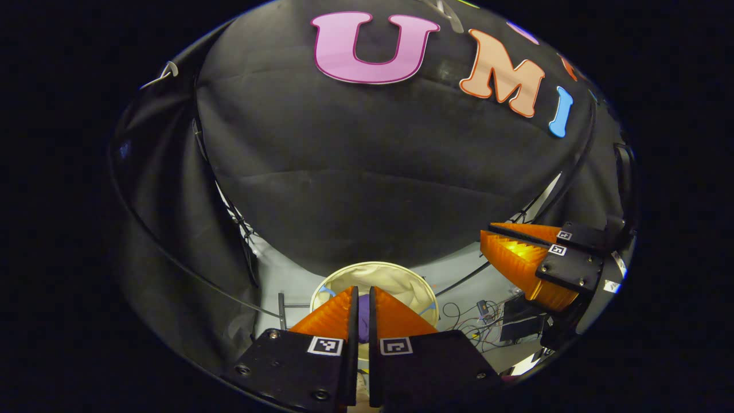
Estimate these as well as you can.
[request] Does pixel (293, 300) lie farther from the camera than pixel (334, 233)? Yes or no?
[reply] yes
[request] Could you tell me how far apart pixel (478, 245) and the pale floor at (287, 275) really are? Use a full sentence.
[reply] Measured in 3D, the distance from pixel (478, 245) to the pale floor at (287, 275) is 1.160 metres.
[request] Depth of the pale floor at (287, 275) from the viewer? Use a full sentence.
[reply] The distance between the lens and the pale floor at (287, 275) is 0.801 metres.
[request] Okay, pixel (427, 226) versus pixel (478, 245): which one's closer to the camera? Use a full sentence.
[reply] Of pixel (427, 226) and pixel (478, 245), the shallower in depth is pixel (427, 226).
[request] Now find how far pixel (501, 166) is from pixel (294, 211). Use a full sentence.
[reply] As the crow flies, pixel (294, 211) to pixel (501, 166) is 0.730 metres.
